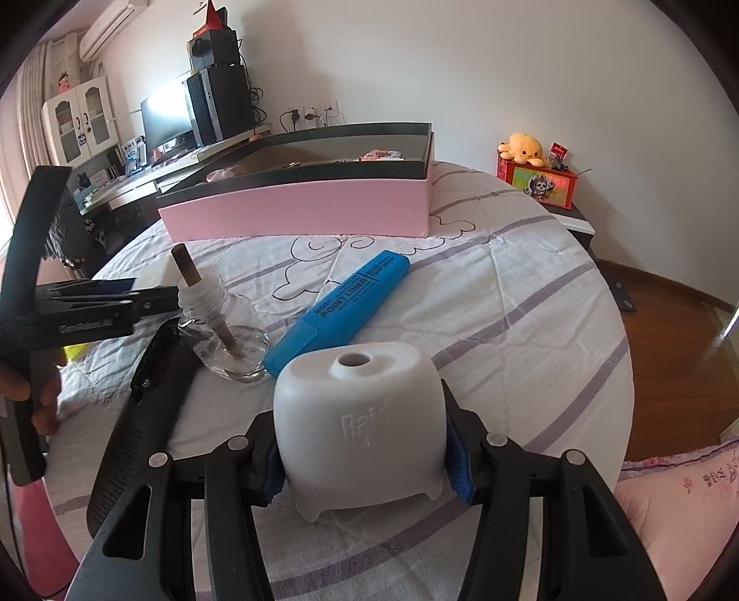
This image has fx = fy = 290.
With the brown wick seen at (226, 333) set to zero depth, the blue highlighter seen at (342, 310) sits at 0.022 meters.
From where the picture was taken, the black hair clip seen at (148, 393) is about 0.112 meters away.
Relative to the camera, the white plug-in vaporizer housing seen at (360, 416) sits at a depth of 0.073 meters.
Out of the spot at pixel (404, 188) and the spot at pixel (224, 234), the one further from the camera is the spot at pixel (224, 234).
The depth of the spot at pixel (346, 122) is 1.104 meters.
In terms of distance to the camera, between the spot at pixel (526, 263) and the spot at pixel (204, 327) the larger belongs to the spot at pixel (526, 263).
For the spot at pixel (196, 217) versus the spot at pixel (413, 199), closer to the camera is the spot at pixel (413, 199).
